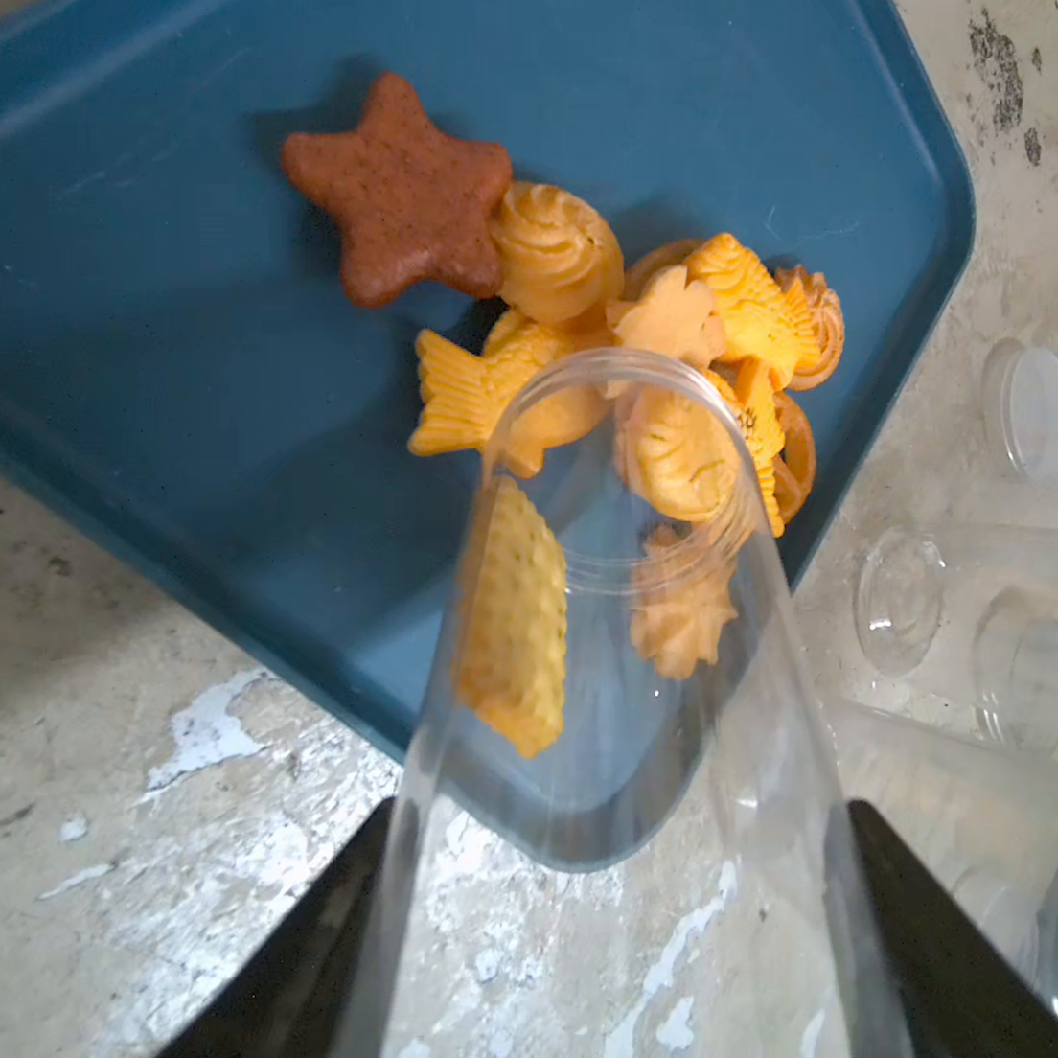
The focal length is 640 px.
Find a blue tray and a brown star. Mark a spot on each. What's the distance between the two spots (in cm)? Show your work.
Blue tray: at (70, 253), depth ≈ 12.6 cm
Brown star: at (409, 189), depth ≈ 14.6 cm
Offset in the image plane ≈ 6.3 cm
Depth offset = 14.6 - 12.6 = 2.0 cm
Distance = √(offset in the image plane² + depth offset²) = √(6.3² + 2.0²) = 6.6 cm
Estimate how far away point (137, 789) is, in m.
0.132
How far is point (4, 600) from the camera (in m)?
0.122
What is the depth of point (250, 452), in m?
0.142
